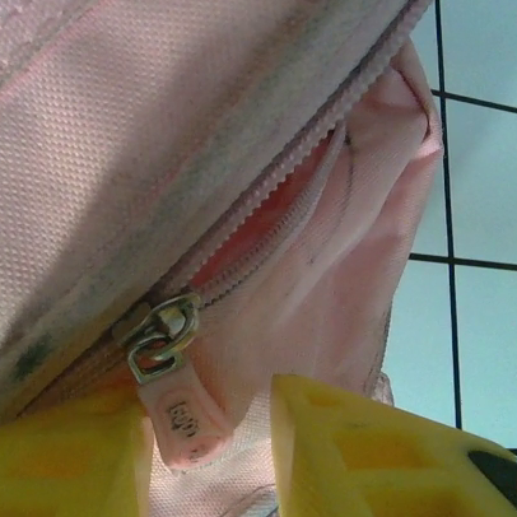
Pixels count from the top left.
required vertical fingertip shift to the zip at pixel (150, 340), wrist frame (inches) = up 0.8
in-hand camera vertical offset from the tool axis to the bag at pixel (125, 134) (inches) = up 2.0
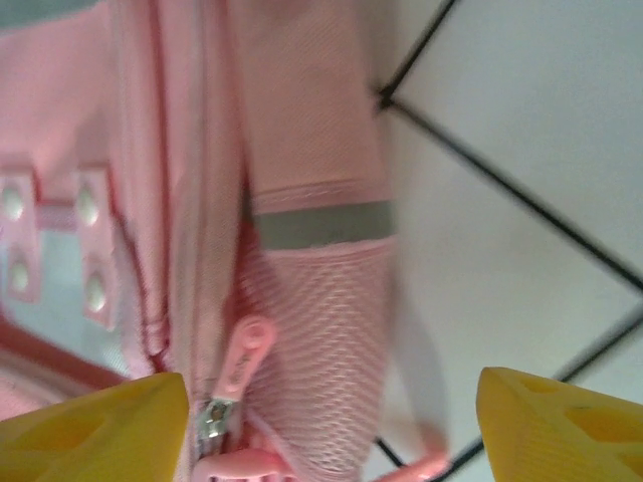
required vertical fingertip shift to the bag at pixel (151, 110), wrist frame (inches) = up 2.2
